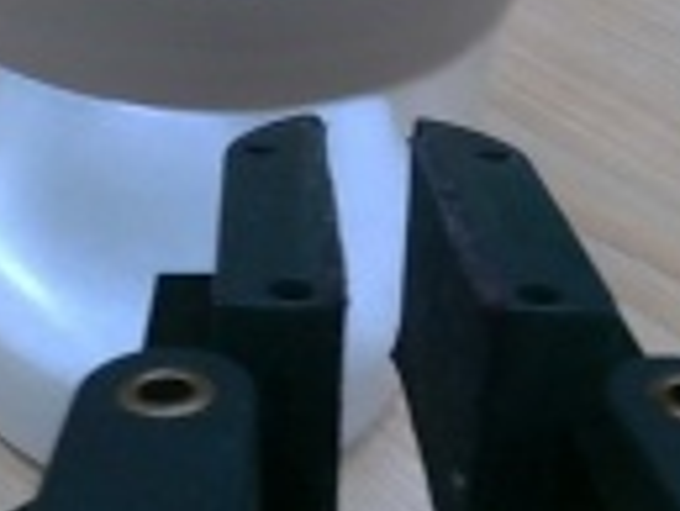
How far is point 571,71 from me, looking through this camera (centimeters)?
26.2 centimeters
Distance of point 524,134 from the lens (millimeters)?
243 millimeters
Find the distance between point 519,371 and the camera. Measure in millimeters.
77 millimeters
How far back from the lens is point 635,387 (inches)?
2.9 inches
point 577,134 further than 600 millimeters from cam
no
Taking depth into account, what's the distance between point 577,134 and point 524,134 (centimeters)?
1.2 centimeters
